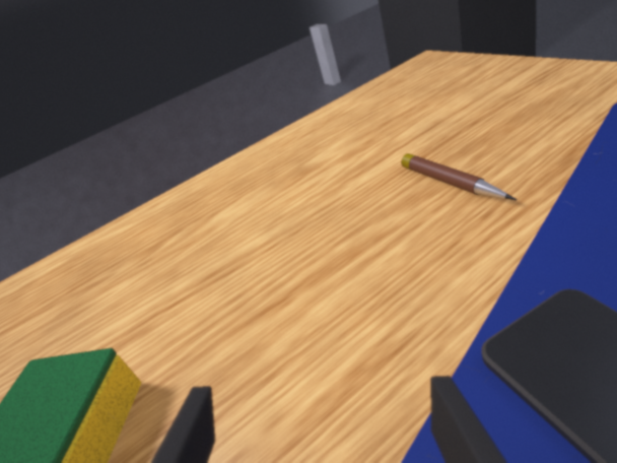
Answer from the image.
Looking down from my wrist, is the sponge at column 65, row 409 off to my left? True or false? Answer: true
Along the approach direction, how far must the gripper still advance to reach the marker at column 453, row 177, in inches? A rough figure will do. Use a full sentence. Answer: To be level with the marker at column 453, row 177, the gripper must still advance 9 inches.
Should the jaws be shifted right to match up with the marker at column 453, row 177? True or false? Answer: true
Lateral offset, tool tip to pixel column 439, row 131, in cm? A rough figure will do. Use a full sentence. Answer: I need to move sideways to line up with pixel column 439, row 131, and the move is 13 centimeters to the right.
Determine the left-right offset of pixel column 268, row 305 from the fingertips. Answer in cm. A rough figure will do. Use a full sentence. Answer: The off-center distance of pixel column 268, row 305 from the gripper centerline is 3 centimeters to the left.
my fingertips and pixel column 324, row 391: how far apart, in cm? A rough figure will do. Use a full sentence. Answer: Pixel column 324, row 391 sits 12 centimeters from the gripper's fingertips.
